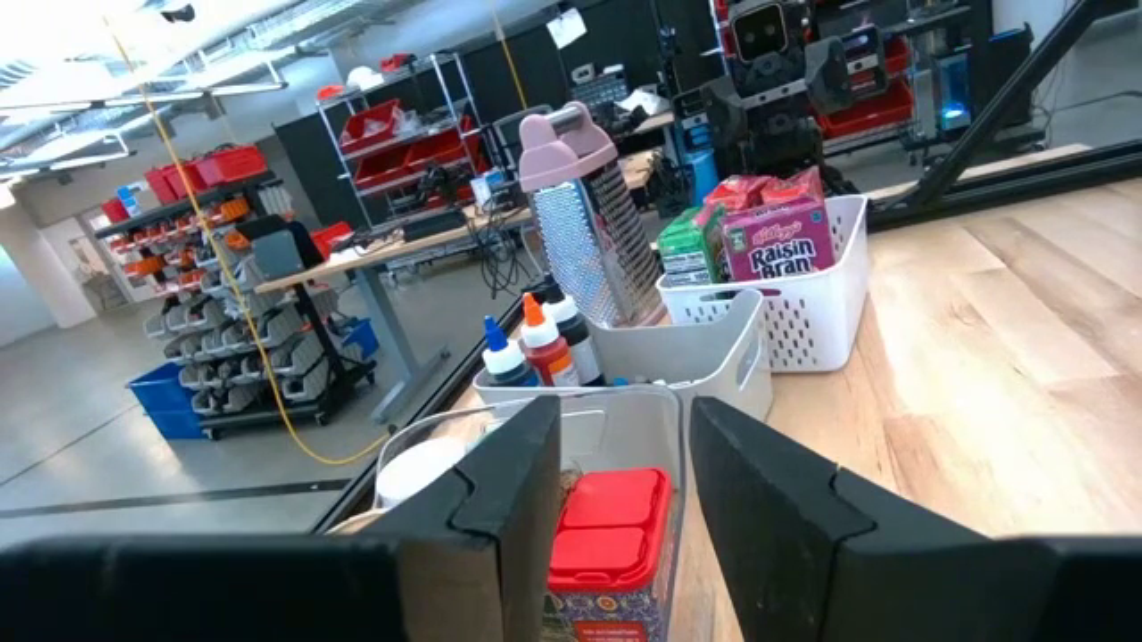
Relative position in the image: is the green box located at column 687, row 239 right or left of the white cap located at column 505, row 359?

right

Which way must the white cap located at column 505, row 359 move to reach the pink Raisin Bran box located at column 775, row 234, left or right?

right

Does the pink Raisin Bran box located at column 775, row 234 span less than 3 cm in width? (Y/N)

N

For grasp planning: is the width of the green box located at column 687, row 239 less than 3 cm? (Y/N)

N

Hey, in this wrist-cam shot, is the pink Raisin Bran box located at column 775, row 234 down or up from the white cap located at column 505, row 359?

up

In screen terms, is the white cap located at column 505, row 359 up or down from the green box located at column 687, row 239?

down

